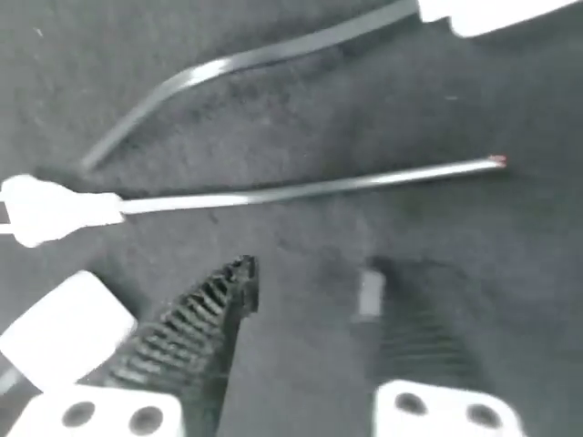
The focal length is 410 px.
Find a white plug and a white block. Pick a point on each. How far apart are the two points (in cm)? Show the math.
White plug: at (46, 211), depth ≈ 16.4 cm
White block: at (76, 327), depth ≈ 17.0 cm
Gap in the image plane ≈ 4.8 cm
Depth gap = 17.0 − 16.4 = 0.6 cm
Straight-line distance = √(gap in the image plane² + depth gap²) = √(4.8² + 0.6²) = 4.8 cm
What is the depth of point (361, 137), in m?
0.136
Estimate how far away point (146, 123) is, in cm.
14.8
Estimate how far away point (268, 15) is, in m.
0.127
